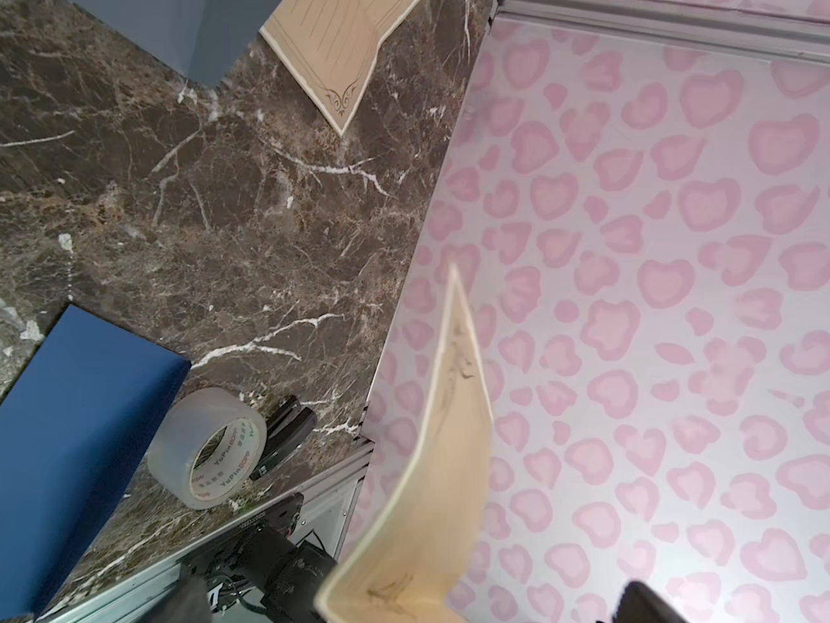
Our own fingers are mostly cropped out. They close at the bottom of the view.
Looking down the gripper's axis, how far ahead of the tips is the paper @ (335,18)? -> I'd say 39 cm.
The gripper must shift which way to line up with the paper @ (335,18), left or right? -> Left, as far as I can tell.
